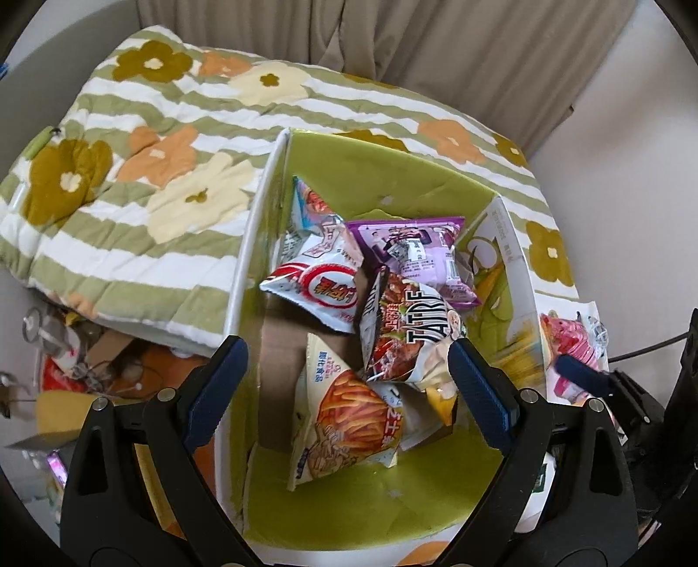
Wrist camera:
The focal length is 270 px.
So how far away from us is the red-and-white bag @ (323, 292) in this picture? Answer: 207 millimetres
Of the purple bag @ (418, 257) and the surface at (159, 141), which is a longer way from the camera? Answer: The surface at (159, 141)
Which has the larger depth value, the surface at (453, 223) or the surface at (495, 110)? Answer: The surface at (495, 110)
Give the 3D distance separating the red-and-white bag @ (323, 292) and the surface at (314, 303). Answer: 13 millimetres
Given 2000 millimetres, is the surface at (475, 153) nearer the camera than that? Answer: Yep
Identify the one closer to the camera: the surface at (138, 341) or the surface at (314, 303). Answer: The surface at (314, 303)
